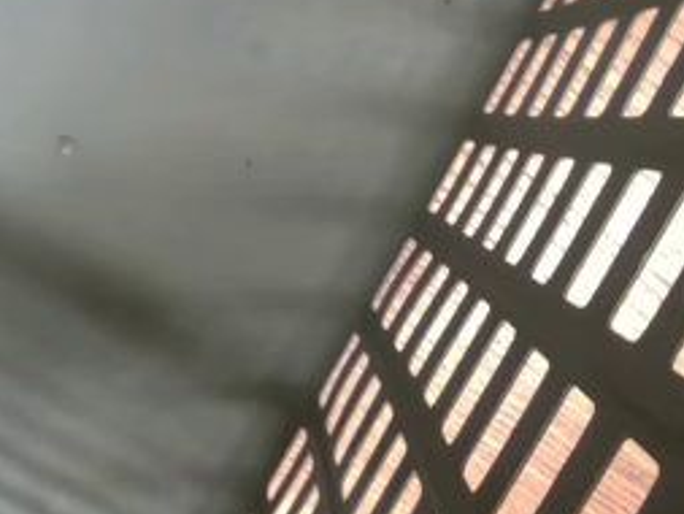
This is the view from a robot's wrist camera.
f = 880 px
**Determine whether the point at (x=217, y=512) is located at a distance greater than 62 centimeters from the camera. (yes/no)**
no

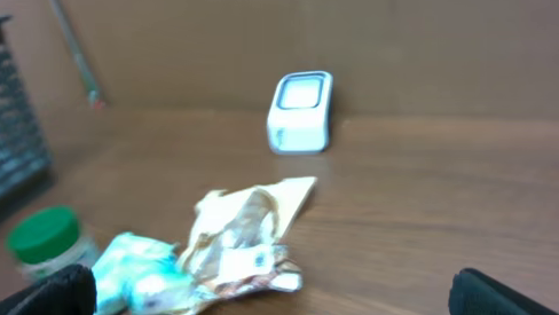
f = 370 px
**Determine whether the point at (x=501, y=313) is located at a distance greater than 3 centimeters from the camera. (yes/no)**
yes

